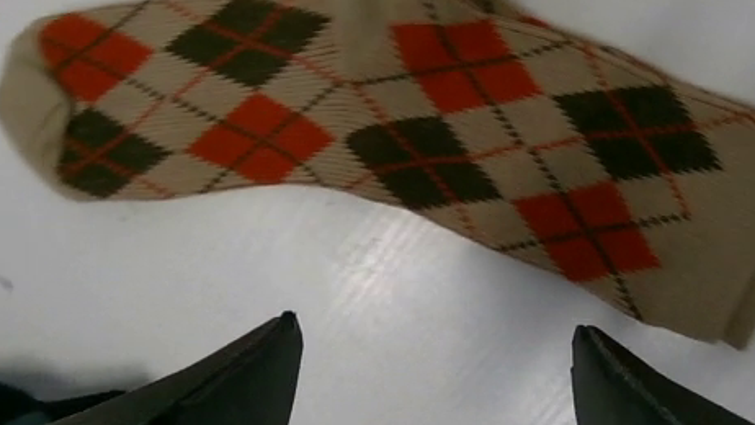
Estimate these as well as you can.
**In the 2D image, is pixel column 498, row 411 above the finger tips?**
No.

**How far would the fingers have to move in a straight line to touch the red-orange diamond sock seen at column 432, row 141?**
3.8 inches.

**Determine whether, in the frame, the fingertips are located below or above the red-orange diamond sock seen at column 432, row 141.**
Below.

